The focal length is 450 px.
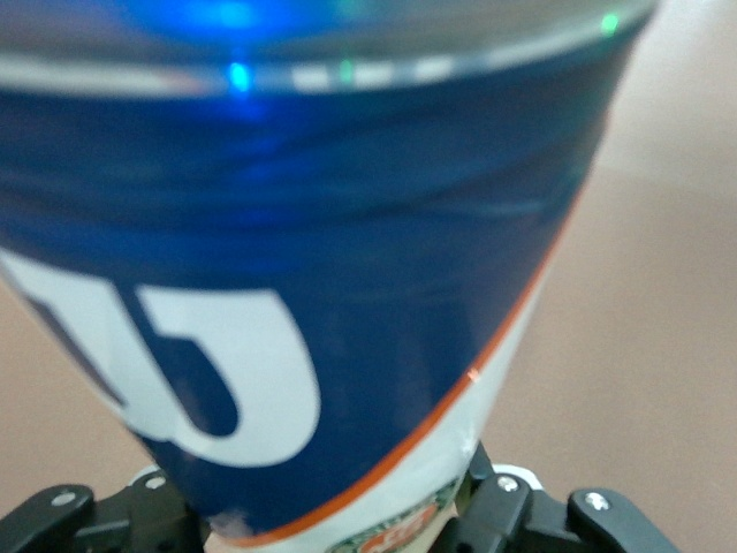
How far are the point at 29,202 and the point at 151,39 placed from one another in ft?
0.245

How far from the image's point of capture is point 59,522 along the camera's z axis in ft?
0.312

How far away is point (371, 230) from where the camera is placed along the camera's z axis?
0.517 ft

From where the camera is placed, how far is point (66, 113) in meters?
0.137

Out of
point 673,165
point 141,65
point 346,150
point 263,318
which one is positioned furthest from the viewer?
point 673,165

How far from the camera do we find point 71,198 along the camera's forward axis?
130mm

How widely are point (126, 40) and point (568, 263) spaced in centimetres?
27.3

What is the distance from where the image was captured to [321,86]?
17.7cm

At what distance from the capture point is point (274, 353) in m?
0.107

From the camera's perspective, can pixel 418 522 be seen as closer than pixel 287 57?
Yes

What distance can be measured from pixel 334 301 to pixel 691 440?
0.688 feet

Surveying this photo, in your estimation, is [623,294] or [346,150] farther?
[623,294]

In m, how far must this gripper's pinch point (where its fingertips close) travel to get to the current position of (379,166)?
0.108

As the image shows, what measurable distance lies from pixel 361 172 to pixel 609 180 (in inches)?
10.00

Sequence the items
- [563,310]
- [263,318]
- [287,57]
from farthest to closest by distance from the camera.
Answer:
1. [563,310]
2. [287,57]
3. [263,318]

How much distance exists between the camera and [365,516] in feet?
0.356

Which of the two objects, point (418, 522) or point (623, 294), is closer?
point (418, 522)

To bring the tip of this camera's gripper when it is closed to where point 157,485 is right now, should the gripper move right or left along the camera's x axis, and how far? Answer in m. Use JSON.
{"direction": "left", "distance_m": 0.043}

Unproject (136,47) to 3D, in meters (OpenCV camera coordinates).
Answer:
(-0.084, -0.083, 0.158)

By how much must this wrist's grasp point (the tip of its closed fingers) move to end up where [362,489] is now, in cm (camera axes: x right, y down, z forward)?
(0.8, -1.2, -5.6)

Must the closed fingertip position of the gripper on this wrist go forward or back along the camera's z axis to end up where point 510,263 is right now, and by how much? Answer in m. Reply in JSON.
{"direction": "forward", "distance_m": 0.061}

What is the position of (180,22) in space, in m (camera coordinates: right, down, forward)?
(-0.074, -0.100, 0.170)

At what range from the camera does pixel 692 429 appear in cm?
22.6

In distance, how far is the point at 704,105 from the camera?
1.502ft

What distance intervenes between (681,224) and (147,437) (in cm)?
37.3

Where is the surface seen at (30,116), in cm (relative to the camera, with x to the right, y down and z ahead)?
(-10.4, -5.0, 13.4)

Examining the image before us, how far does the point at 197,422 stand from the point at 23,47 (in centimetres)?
14.3
